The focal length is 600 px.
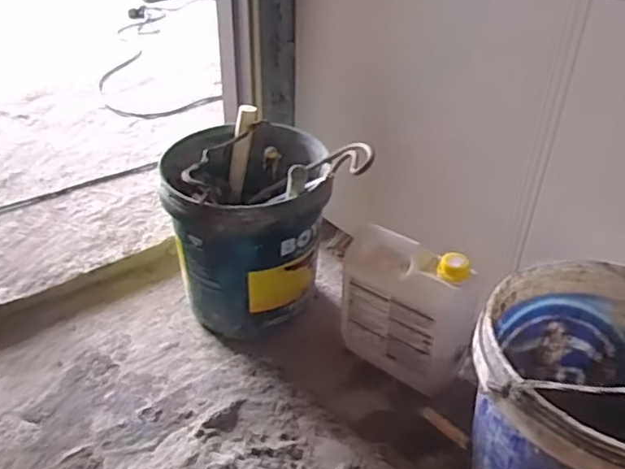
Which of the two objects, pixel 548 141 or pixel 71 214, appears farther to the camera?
pixel 71 214

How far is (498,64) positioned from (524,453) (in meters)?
0.535

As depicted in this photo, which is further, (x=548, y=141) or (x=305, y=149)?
(x=305, y=149)

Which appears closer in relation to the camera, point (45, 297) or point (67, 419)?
point (67, 419)

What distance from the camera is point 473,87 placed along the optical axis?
960mm

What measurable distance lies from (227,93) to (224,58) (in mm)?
82

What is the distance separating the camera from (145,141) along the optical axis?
1.662 metres

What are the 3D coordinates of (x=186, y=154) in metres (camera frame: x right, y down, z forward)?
(-0.228, -0.143, 1.055)

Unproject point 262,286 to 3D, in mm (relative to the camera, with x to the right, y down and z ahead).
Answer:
(-91, 90, 1049)

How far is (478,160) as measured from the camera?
3.238 feet

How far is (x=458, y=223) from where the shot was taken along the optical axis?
3.390 ft

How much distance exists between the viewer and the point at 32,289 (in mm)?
1159

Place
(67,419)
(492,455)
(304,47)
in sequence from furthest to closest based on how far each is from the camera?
(304,47), (67,419), (492,455)

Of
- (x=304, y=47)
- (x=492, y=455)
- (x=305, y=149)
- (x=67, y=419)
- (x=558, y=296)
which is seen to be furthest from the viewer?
(x=304, y=47)

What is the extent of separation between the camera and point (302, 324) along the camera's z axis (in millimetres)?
1156

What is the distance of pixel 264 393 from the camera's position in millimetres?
1021

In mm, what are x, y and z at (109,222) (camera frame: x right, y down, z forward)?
(-475, -29, 1356)

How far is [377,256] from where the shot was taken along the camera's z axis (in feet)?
3.272

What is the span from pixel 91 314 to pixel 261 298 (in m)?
0.361

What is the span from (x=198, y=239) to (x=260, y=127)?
28.7 cm

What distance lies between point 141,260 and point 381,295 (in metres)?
0.570

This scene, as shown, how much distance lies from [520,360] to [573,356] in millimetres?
71

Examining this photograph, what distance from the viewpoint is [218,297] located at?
1.067 meters
